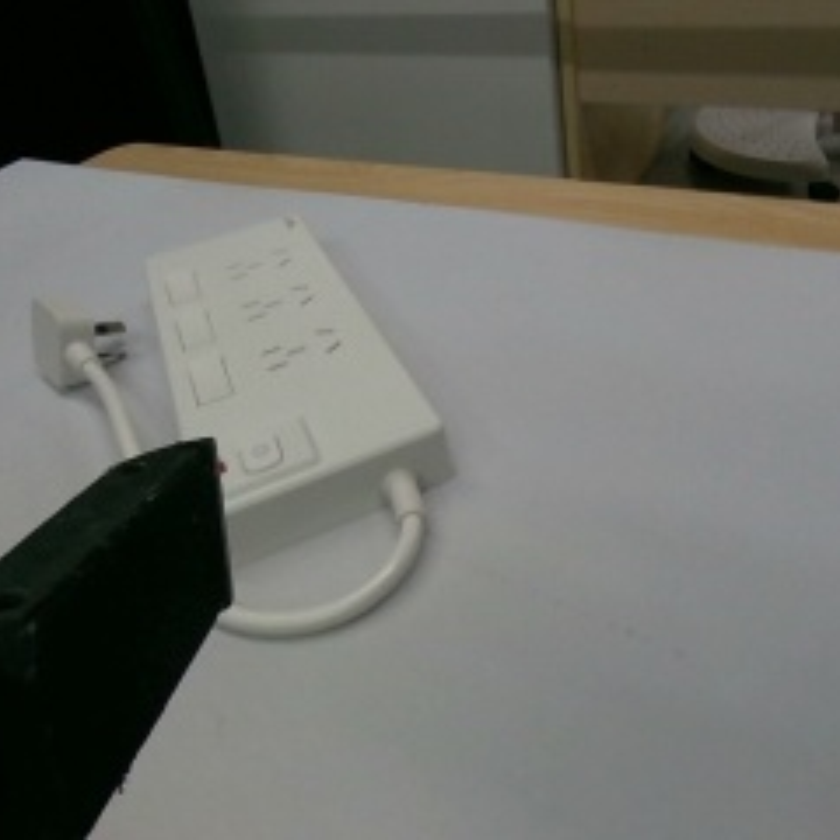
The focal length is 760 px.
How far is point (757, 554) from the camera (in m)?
0.231
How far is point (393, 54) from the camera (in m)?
1.500
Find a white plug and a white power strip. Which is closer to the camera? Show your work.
White plug: pixel (71, 341), depth ≈ 33.6 cm
White power strip: pixel (292, 372), depth ≈ 29.5 cm
Compare the depths: 29.5 < 33.6
Closer to the camera: white power strip
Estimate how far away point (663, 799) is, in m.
0.179
